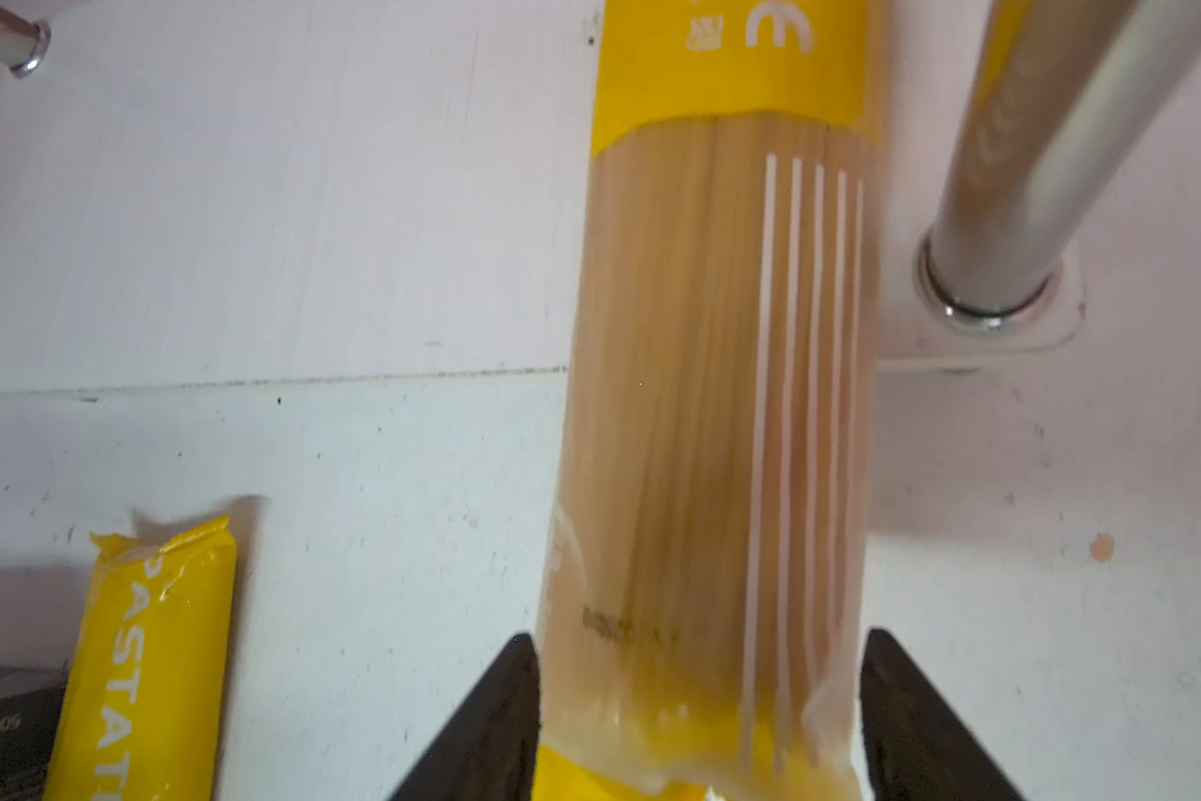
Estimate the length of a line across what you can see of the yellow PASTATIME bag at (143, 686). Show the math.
Physical size: about 6.9 cm
Edge pixels: (69, 677), (220, 696)
Apparent size = sqrt((220 - 69)^2 + (696 - 677)^2) = 152 px
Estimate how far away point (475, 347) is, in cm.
18.2
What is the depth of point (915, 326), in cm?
14.2
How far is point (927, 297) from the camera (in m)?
0.143
